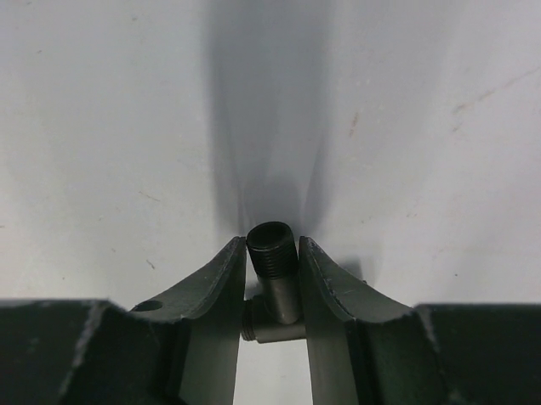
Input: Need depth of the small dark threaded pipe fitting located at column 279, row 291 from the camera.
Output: 14.5 centimetres
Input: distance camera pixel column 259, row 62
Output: 11.4 centimetres
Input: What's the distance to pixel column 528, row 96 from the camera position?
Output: 11.9 centimetres
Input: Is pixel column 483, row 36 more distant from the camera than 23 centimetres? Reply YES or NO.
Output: NO
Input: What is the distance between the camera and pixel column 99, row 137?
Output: 12.9 centimetres
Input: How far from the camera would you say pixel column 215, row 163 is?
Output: 13.4 centimetres
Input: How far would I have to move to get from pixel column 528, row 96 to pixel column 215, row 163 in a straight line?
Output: 11.9 centimetres
